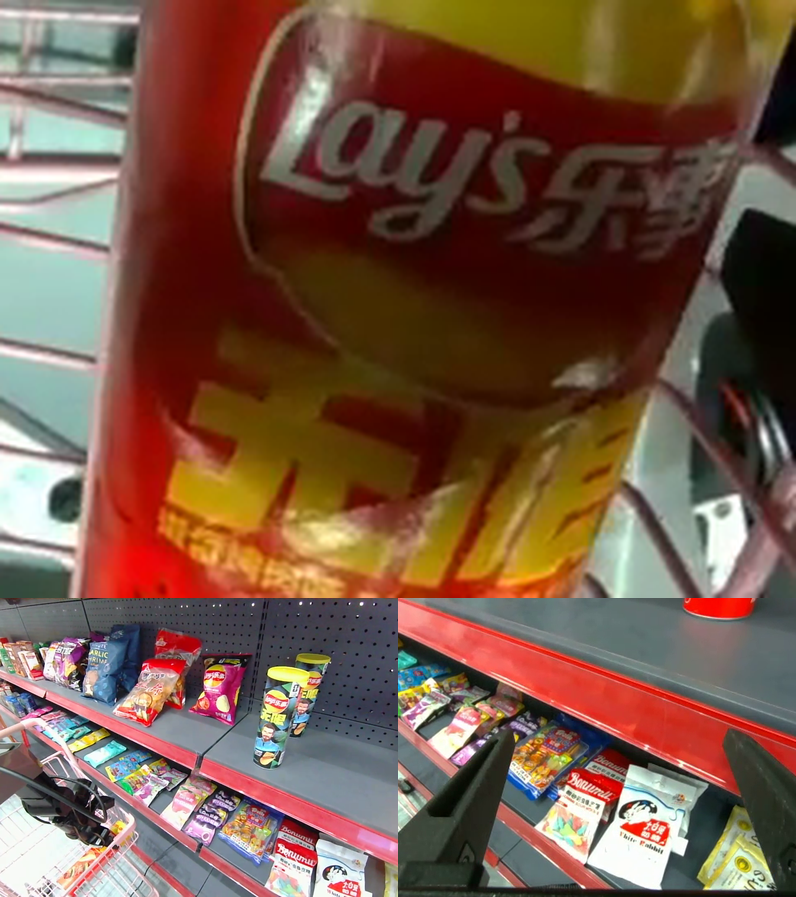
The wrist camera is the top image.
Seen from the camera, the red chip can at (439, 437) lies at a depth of 0.112 meters.
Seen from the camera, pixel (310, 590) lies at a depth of 0.121 meters.
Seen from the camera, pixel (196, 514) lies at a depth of 0.121 meters.
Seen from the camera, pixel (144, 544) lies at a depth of 0.127 meters.
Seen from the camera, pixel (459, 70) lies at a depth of 0.093 meters.
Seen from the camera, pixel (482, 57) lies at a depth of 0.093 meters.
